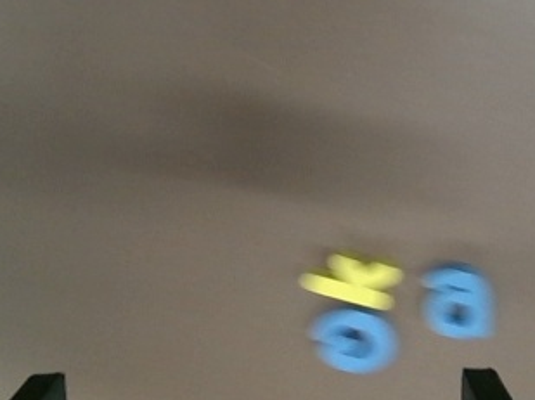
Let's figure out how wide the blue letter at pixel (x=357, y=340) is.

35 mm

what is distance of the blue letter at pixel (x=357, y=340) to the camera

298 mm

